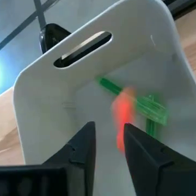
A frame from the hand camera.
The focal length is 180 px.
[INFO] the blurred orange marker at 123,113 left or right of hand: right
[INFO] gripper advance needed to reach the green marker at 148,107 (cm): 5.8
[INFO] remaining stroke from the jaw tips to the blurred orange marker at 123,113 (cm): 6.8
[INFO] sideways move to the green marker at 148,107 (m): right: 0.040
